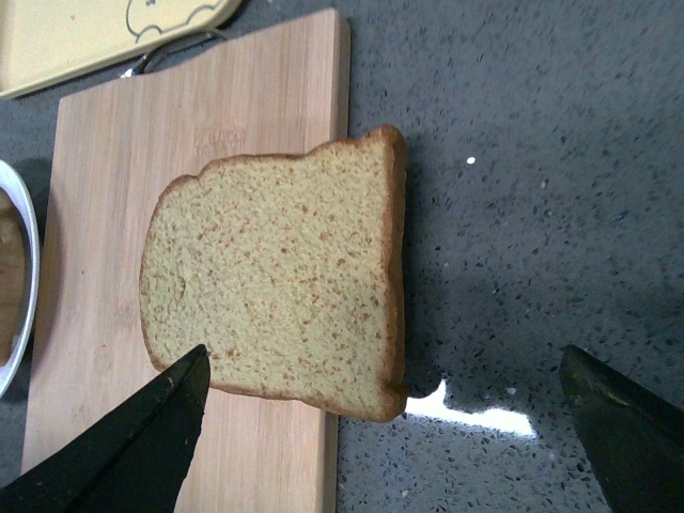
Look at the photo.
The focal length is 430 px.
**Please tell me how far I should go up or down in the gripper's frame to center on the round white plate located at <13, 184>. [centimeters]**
Down by 3 cm.

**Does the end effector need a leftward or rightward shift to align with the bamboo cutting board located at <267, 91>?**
Left.

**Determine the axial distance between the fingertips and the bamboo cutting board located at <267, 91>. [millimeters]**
About 159 mm.

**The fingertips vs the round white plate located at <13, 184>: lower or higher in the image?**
Lower.

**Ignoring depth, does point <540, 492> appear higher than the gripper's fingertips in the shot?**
No.

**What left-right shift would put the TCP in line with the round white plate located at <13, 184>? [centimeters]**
Left by 24 cm.

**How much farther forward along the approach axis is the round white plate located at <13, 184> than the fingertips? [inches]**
About 8 in.

